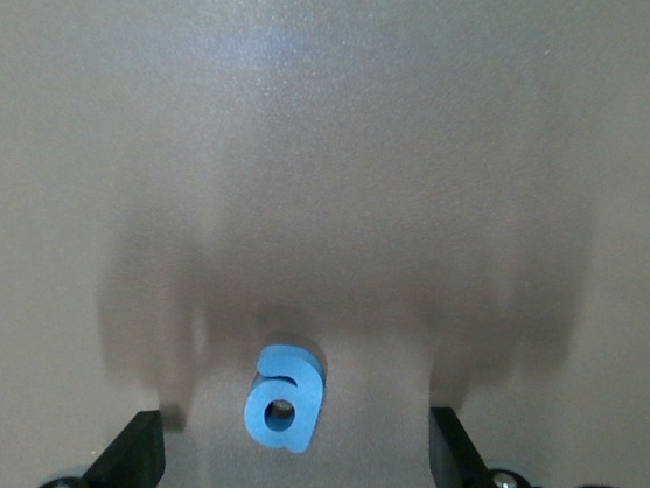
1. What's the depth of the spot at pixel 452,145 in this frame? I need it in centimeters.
About 14 cm.
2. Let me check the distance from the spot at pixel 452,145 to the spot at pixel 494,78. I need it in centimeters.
It comes to 2 cm.
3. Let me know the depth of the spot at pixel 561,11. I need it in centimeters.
13 cm or so.
